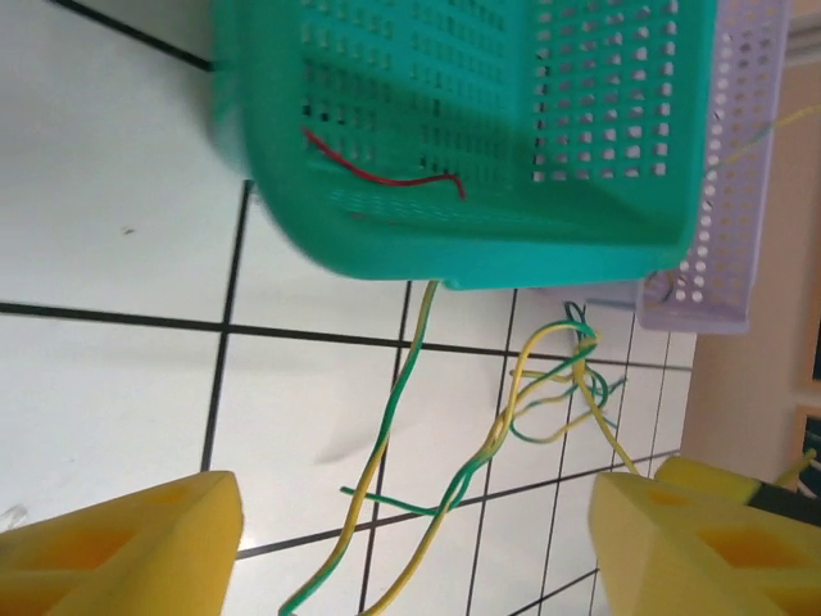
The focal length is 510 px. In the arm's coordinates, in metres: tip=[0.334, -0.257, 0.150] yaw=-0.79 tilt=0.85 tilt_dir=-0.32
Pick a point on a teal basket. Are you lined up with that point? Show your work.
Teal basket: at (562, 108)
Spot straight below the gripper: (152, 372)
Error right in the picture: about 0.226 m
Error up in the picture: about 0.130 m
Picture right, in the arm's axes = (cos(yaw), sin(yaw)) = (cos(-0.79), sin(-0.79)) = (0.704, -0.710)
Picture up, in the arm's axes = (-sin(yaw), cos(yaw)) = (0.710, 0.704)
Move = error right * picture right + error up * picture up = 0.226 * (0.704, -0.710) + 0.130 * (0.710, 0.704) = (0.251, -0.069) m
Goal = tip + move = (0.334, -0.257) + (0.251, -0.069) = (0.585, -0.326) m
Distance to move = sqrt(0.251^2 + (-0.069)^2) = 0.260 m
Lined up (within 0.02 m)? 0.260 >= 0.02, so no
